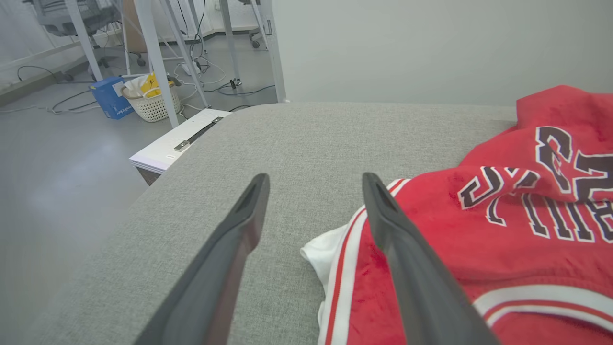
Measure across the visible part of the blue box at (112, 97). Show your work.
Real span ≈ 22.3 cm
Endpoints: (104, 79), (121, 118)
Apparent span = √((121 - 104)² + (118 - 79)²) = 43 px
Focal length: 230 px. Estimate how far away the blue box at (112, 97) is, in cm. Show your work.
Depth = focal length · real span / apparent span = 230 · 22.3 / 43 = 119.3 cm
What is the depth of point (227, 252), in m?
0.07
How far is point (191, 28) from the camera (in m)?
2.46
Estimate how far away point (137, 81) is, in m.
1.30
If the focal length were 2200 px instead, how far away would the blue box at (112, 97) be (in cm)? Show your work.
Depth = focal length · real span / apparent span = 2200 · 22.3 / 43 = 1140.9 cm
